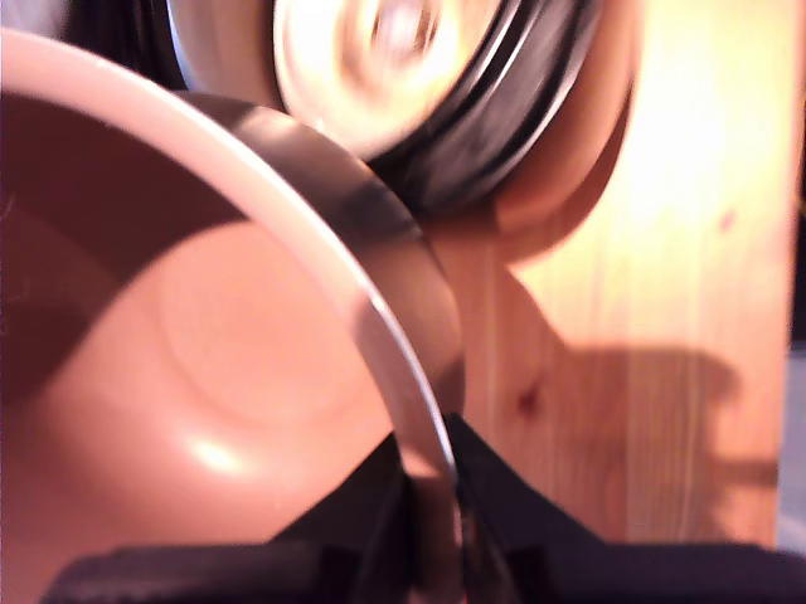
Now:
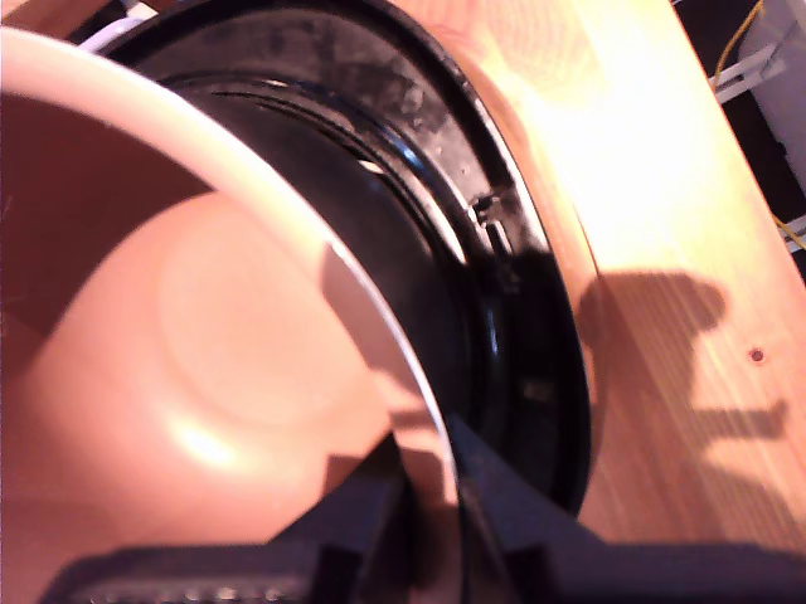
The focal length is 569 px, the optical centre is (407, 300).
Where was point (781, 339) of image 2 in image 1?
[738, 238]
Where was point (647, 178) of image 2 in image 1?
[688, 68]
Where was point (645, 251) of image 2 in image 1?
[660, 131]
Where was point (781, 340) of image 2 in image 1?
[738, 239]
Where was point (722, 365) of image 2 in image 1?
[681, 246]
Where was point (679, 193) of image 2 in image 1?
[708, 89]
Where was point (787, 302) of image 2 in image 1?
[757, 209]
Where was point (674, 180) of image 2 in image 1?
[708, 77]
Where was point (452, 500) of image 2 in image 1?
moved
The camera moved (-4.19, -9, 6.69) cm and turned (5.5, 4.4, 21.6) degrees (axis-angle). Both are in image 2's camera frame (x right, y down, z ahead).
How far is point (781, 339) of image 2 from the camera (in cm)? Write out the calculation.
In image 1: (738, 238)
Lens distortion: small
Corrected for the turn = (738, 238) rotated by (-5.5, -4.4, -21.6) degrees = (645, 190)
Parallax in y = 190 - 339 = -149 px
Pixels from centre = 190 - 300 = -110 px
Depth = (focal length * move down - pixels from centre * move ahead) / parallax = (569 * (-9) - (-110) * 6.69) / (-149) = (-5121 - (-735.9)) / (-149) = -4385.1 / (-149) = 29.4 cm
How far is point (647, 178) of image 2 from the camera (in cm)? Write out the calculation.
In image 1: (688, 68)
Lens distortion: small
Corrected for the turn = (688, 68) rotated by (-5.5, -4.4, -21.6) degrees = (540, 61)
Parallax in y = 61 - 178 = -117 px
Pixels from centre = 61 - 300 = -239 px
Depth = (focal length * move down - pixels from centre * move ahead) / parallax = (569 * (-9) - (-239) * 6.69) / (-117) = (-5121 - (-1598.91)) / (-117) = -3522.09 / (-117) = 30.1 cm
